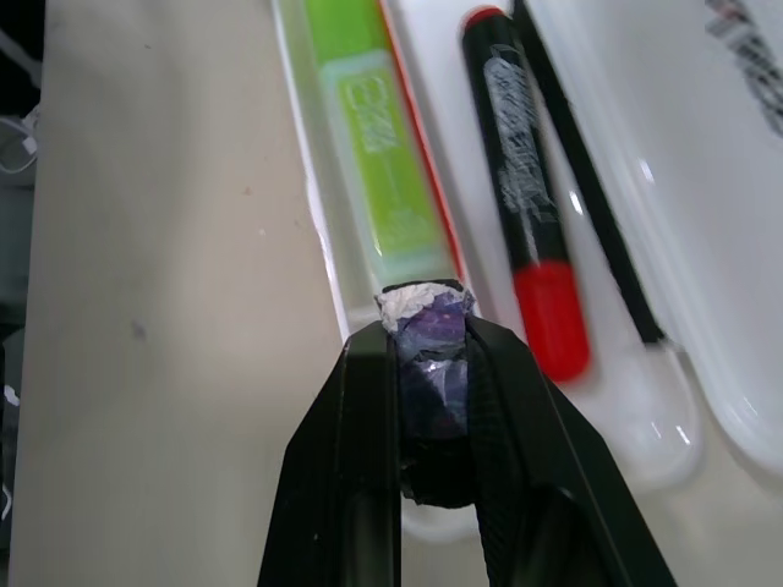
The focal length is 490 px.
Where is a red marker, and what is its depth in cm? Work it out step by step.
Position in the image: (545, 281)
Edge pixels: (497, 201), (549, 189)
Apparent size = √((549 - 497)² + (201 - 189)²) = 53 px
Actual size ≈ 1.7 cm
Distance from the camera = focal length × actual size / apparent size = 490 × 1.7 / 53 = 15.7 cm
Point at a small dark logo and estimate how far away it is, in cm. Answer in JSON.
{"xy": [732, 25], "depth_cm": 10.9}
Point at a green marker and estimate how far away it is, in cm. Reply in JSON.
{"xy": [382, 165], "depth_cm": 15.9}
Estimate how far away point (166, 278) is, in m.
0.177
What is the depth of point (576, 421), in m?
0.068
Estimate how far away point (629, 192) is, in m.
0.152
